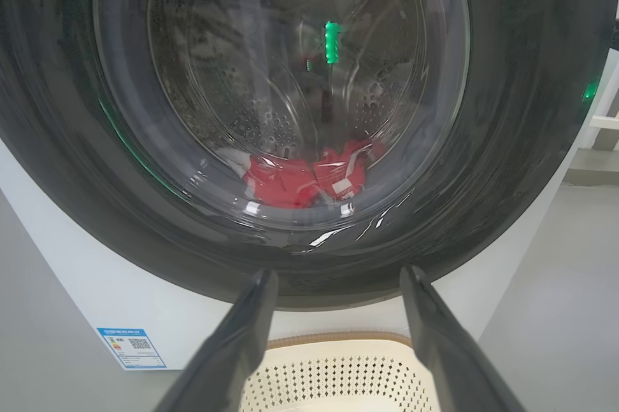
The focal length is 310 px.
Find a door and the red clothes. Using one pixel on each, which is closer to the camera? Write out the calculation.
Door: at (516, 159), depth ≈ 27.0 cm
Red clothes: at (304, 181), depth ≈ 37.6 cm
Comparison: 27.0 < 37.6
Closer to the camera: door
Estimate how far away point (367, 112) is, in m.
0.34
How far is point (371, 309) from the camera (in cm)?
43.2
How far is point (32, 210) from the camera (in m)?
0.30
